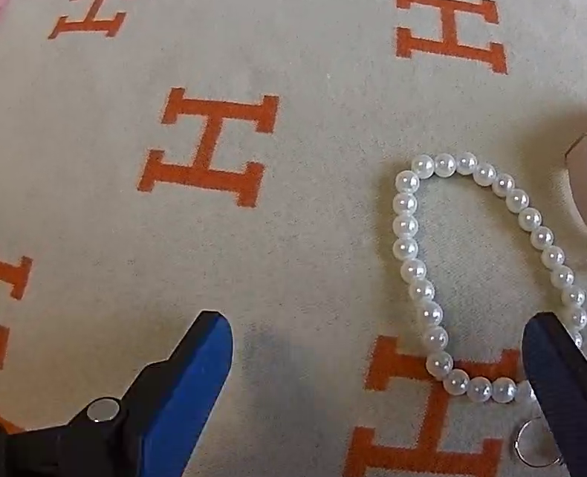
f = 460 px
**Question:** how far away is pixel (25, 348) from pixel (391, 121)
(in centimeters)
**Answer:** about 15.8 centimeters

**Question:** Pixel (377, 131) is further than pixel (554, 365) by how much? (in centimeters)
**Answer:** about 7.4 centimeters

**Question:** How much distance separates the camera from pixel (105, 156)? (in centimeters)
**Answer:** about 16.5 centimeters

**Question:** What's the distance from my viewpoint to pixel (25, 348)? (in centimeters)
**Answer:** about 14.5 centimeters

